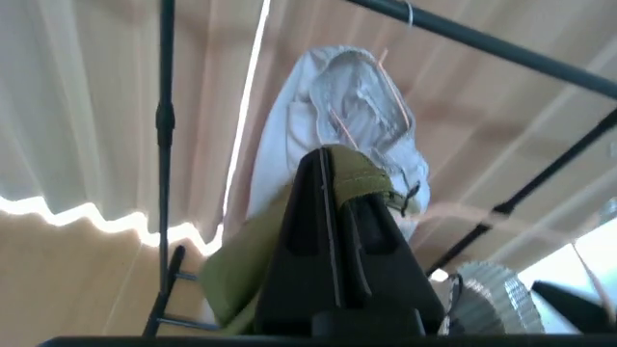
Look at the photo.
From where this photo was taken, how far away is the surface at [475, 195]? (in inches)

37.0 in

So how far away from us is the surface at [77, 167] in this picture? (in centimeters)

95.8 cm

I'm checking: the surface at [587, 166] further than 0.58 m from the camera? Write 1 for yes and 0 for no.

1

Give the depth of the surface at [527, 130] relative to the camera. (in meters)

0.758 m

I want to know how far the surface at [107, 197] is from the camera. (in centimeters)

105.8 cm

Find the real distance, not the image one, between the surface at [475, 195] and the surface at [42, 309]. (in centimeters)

136.5 cm

